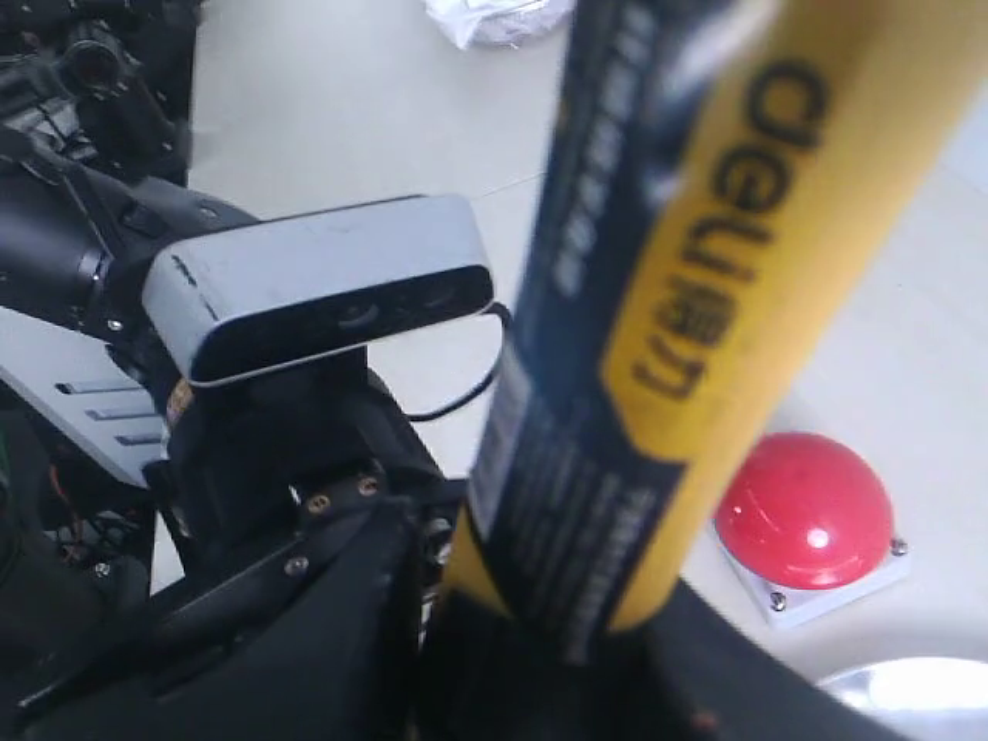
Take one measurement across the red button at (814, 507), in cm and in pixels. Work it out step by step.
Real span ≈ 8.1 cm
Edges: (774, 583), (846, 448)
Span in pixels = √((846 − 774)² + (583 − 448)²) = 153 px
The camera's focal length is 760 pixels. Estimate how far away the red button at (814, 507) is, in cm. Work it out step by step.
Depth = focal length × real span / span in pixels = 760 × 8.1 / 153 = 40.2 cm
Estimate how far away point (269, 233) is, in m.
0.191
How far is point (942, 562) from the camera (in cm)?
42.2
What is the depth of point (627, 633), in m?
0.077
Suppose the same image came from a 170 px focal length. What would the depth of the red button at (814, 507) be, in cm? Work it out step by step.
Depth = focal length × real span / span in pixels = 170 × 8.1 / 153 = 9.0 cm
